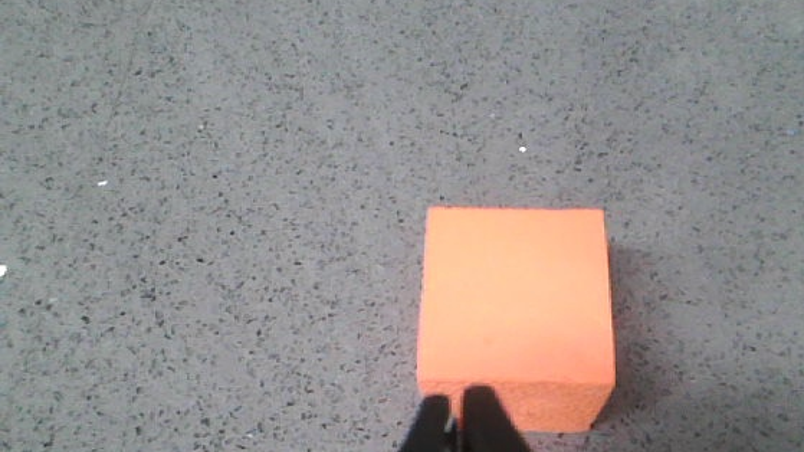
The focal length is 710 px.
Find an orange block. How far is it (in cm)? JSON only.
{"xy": [515, 318], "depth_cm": 22.3}
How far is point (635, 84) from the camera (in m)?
0.346
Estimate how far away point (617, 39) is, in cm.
35.9
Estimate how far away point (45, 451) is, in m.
0.267
